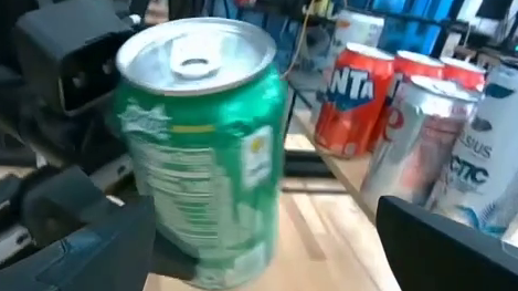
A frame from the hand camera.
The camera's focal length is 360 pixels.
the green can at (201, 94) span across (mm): 61
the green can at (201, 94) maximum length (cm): 12.0
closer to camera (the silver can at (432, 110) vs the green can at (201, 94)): green can
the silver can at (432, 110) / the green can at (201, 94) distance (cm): 22.2
